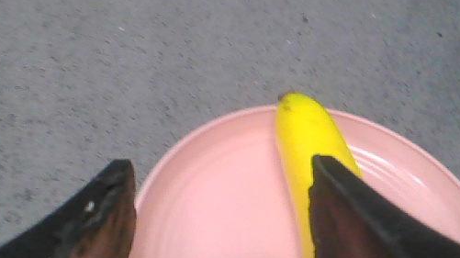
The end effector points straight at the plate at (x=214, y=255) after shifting zero centimetres to the left and eleven centimetres down.
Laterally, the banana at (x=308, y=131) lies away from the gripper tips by five centimetres to the right.
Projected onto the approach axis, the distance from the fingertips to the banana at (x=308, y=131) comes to fourteen centimetres.
